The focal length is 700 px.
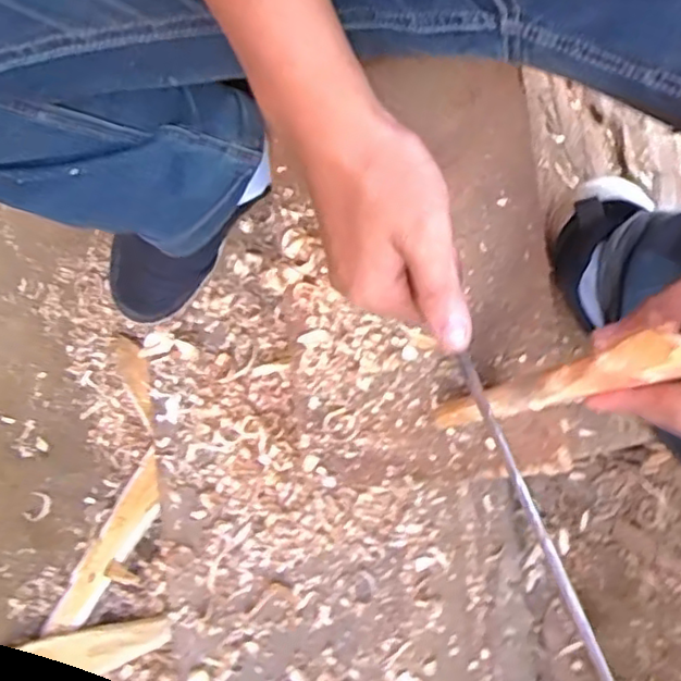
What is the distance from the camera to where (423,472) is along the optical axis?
0.471m

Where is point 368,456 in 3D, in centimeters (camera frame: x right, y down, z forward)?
(1.9, 8.0, 48.2)

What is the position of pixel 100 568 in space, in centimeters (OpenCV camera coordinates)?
(-28.1, 26.7, 81.4)

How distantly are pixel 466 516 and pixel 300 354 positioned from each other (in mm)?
248

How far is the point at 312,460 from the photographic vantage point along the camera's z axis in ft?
1.615

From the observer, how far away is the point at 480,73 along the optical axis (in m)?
0.472

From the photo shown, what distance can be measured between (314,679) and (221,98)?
50.0 centimetres

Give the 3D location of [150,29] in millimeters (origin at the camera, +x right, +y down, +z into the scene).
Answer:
(-90, -148, 331)

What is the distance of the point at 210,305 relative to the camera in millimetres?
662

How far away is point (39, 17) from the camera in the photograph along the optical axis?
304 mm

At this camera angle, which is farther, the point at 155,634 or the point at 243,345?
the point at 155,634

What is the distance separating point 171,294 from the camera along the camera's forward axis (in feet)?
2.064

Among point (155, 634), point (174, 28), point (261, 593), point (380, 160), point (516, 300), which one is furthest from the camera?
point (155, 634)

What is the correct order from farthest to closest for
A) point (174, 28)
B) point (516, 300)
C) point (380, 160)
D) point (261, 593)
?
point (261, 593) → point (516, 300) → point (174, 28) → point (380, 160)

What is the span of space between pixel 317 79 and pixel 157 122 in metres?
0.210

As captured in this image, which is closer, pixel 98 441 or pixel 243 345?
pixel 243 345

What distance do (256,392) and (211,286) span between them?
0.111 m

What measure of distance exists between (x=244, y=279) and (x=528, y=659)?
1.486 feet

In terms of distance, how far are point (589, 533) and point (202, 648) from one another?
0.390 m

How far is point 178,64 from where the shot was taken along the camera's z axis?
36.5cm

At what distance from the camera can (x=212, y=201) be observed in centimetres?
54.8

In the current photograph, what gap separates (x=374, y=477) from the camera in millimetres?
479

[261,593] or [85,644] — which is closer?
[261,593]
